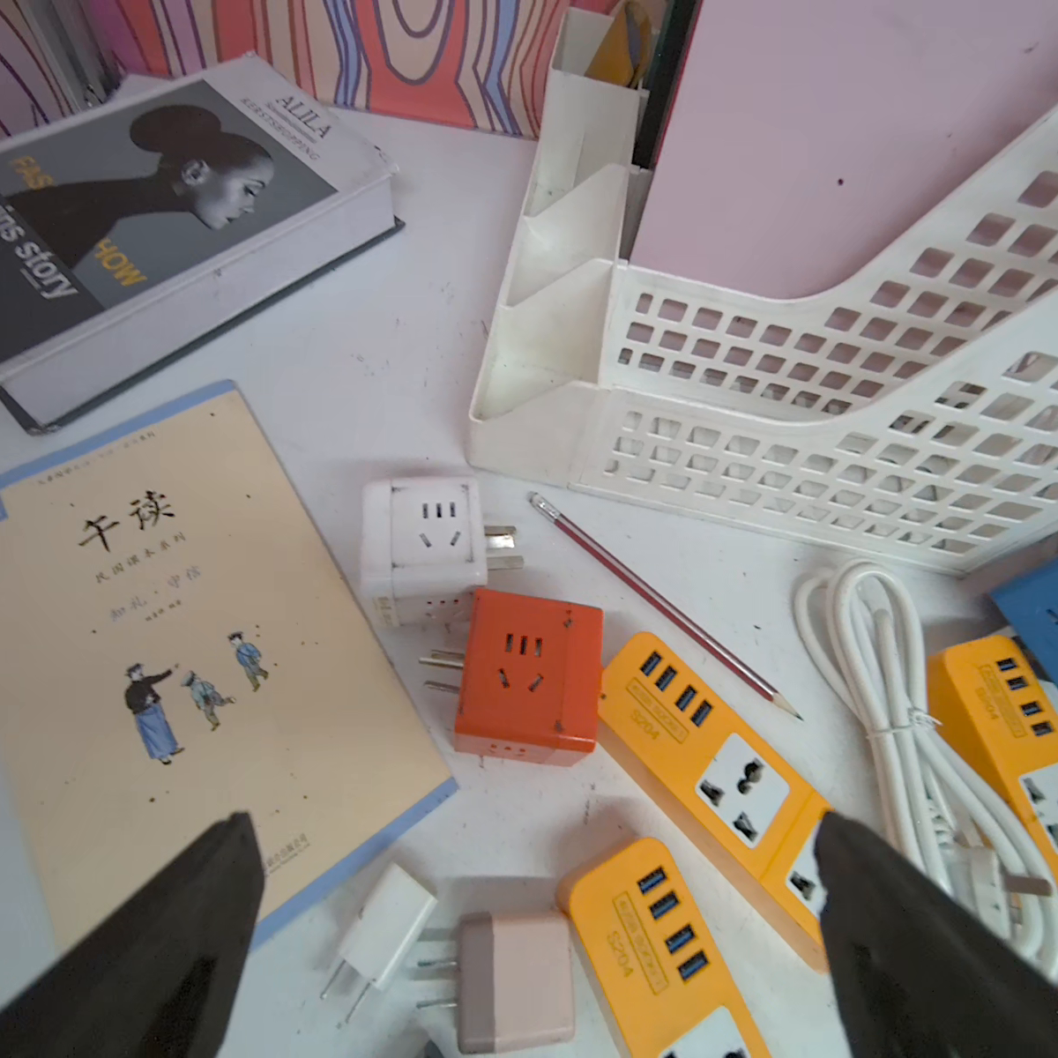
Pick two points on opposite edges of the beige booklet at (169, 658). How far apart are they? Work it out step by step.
Actual size ≈ 26.0 cm
Edges: (78, 445), (282, 924)
Size in pixels = √((282 - 78)² + (924 - 445)²) = 521 px
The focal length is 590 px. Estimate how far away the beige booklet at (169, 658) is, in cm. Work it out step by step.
Distance = focal length × actual size / size in pixels = 590 × 26.0 / 521 = 29.4 cm
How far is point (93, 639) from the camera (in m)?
0.288
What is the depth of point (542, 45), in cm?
47.8
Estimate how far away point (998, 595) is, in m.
0.322
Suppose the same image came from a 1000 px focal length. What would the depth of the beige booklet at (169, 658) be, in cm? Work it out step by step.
Distance = focal length × actual size / size in pixels = 1000 × 26.0 / 521 = 49.9 cm
